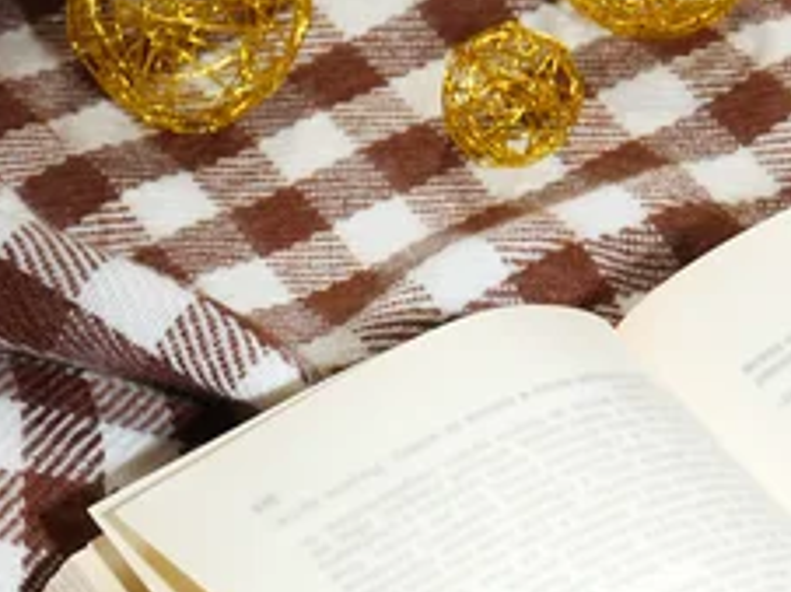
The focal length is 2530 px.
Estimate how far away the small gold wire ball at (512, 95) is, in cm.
80.3
